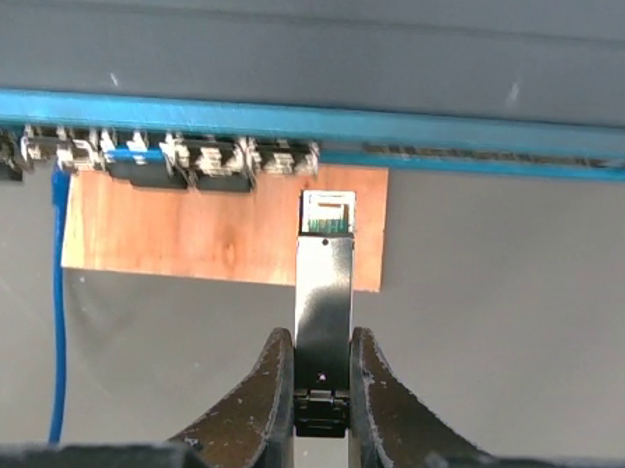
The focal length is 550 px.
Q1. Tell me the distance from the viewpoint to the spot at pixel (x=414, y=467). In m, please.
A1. 0.065m.

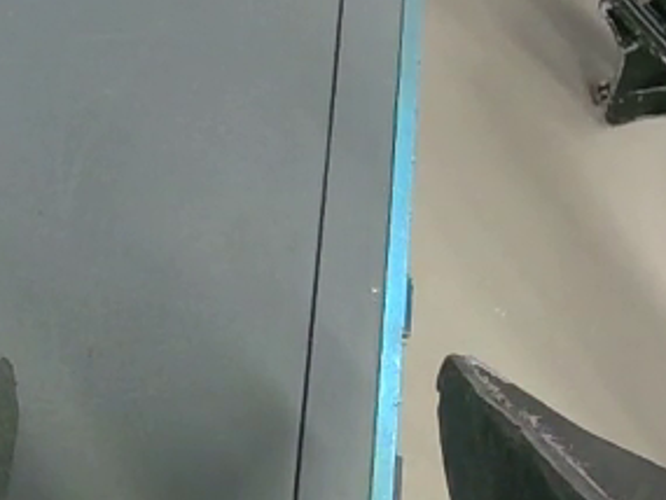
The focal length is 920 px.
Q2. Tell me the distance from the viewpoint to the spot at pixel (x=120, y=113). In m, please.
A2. 0.173m.

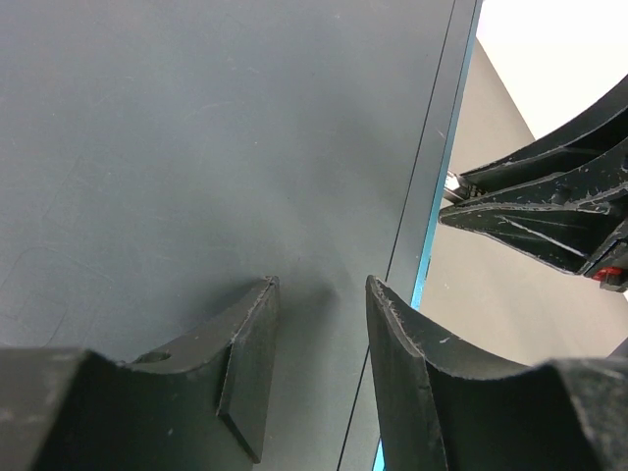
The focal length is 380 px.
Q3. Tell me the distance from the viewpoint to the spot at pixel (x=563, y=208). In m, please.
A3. 0.161m.

